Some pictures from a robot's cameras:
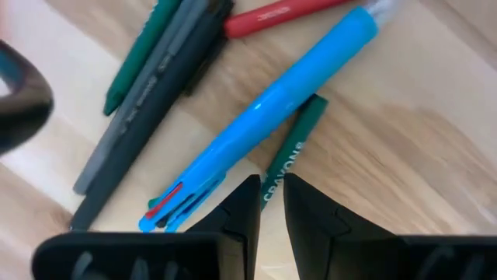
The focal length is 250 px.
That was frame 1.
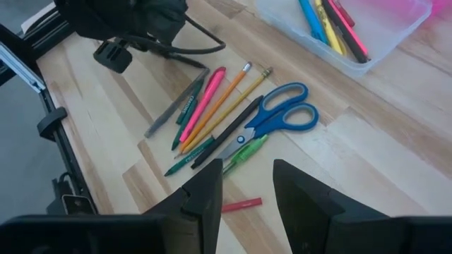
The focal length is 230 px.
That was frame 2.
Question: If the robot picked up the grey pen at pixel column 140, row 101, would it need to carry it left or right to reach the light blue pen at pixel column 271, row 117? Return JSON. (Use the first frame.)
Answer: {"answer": "right"}

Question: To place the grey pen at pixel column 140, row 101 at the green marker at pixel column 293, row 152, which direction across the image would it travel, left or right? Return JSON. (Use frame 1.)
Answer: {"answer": "right"}

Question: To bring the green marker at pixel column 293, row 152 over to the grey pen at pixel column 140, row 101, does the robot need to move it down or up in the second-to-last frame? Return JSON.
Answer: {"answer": "up"}

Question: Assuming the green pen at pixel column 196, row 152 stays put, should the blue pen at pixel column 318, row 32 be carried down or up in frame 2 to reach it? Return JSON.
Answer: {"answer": "down"}

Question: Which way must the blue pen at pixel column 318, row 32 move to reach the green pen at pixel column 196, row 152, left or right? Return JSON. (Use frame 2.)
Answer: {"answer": "left"}

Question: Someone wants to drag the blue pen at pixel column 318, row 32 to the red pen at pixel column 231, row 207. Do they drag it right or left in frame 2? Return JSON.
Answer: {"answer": "left"}

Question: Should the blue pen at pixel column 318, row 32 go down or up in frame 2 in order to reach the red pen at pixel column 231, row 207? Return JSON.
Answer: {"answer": "down"}

